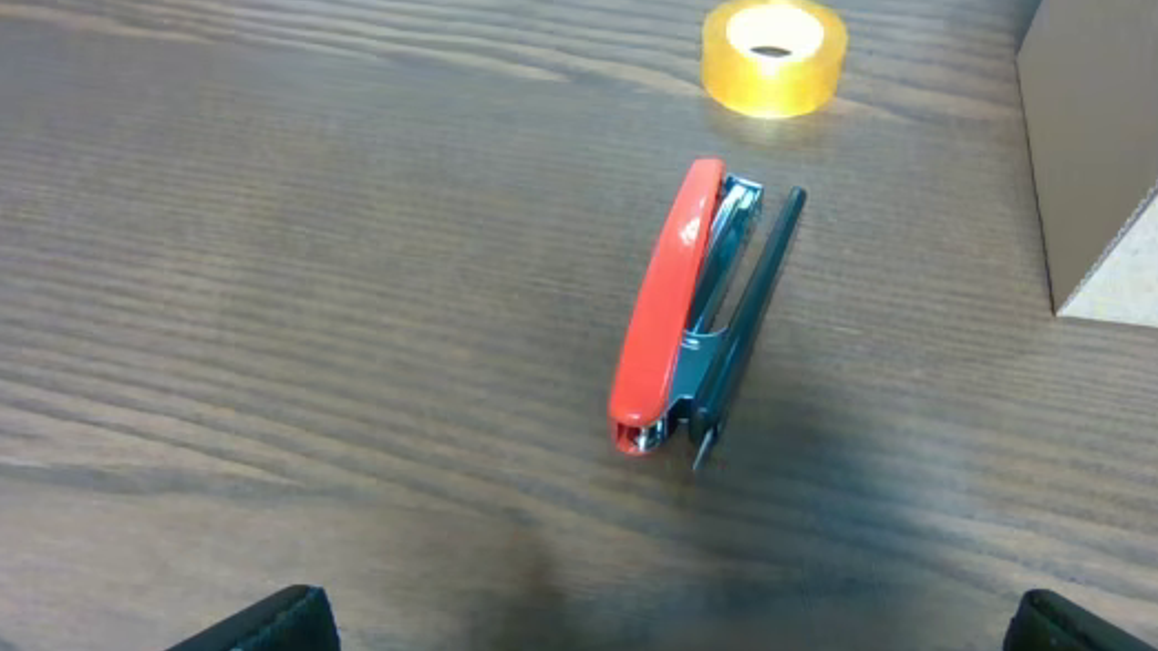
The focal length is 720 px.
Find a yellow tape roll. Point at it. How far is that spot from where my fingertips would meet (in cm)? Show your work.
Where the fingertips would meet: at (659, 628), depth ≈ 9.5 cm
Yellow tape roll: at (776, 36), depth ≈ 28.4 cm
Forward = object depth - fingertip depth = 28.4 - 9.5 = 18.9 cm
Right of the fingertips ≈ 4.4 cm
Down from the fingertips ≈ -16.7 cm
Straight-line distance = √(forward² + right² + down²) = √(18.9² + 4.4² + (-16.7)²) = 25.6 cm
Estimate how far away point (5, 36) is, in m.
0.30
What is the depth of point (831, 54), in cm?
26.9
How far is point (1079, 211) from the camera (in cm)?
21.8
